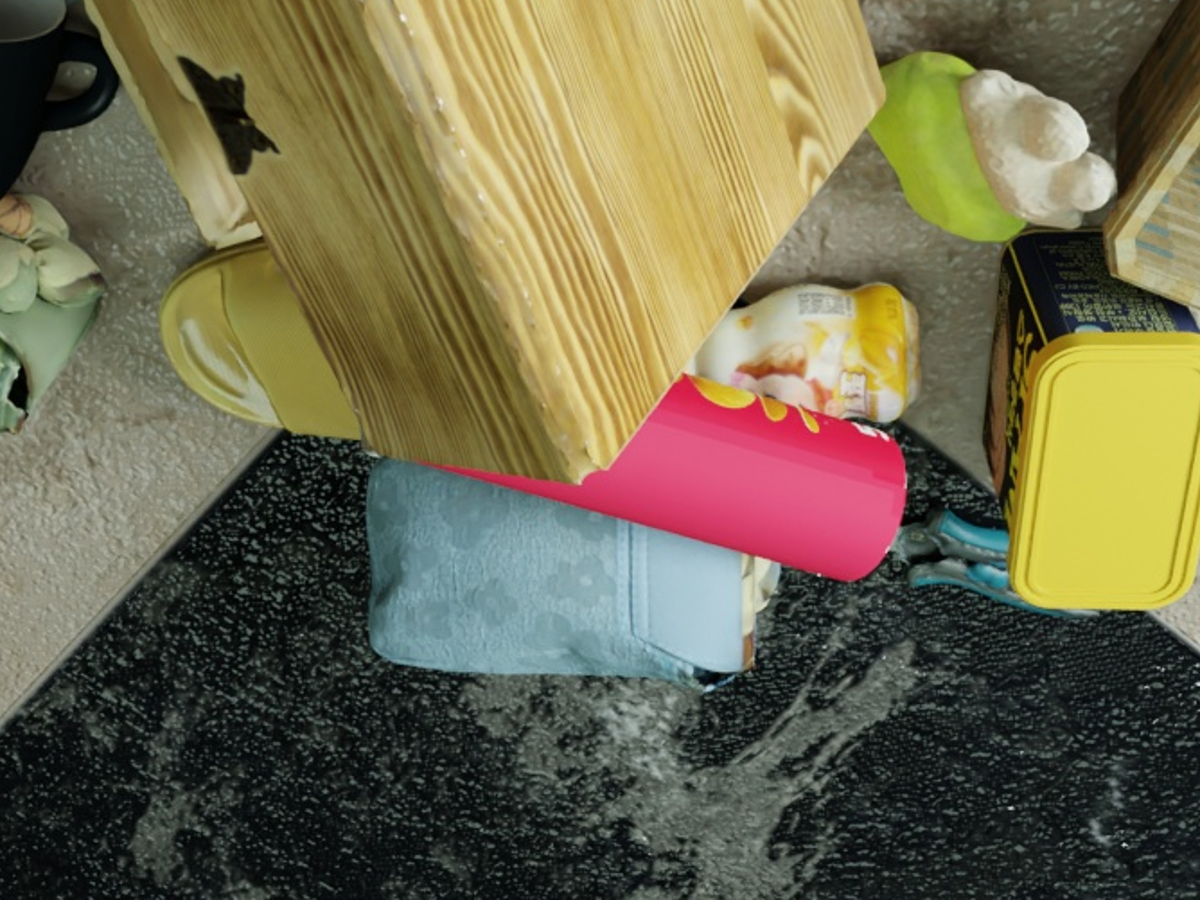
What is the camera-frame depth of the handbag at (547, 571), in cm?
79.1
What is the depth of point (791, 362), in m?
0.712
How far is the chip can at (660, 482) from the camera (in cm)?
68.5
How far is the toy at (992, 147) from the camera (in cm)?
66.7
